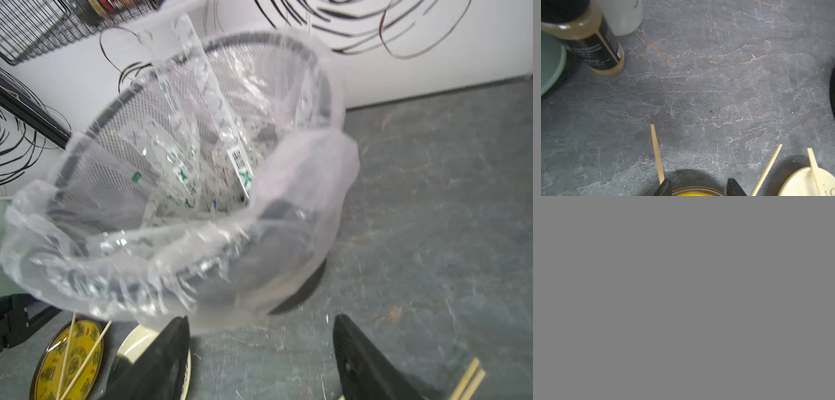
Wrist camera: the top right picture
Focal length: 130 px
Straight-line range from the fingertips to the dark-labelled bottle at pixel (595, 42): 122 mm.
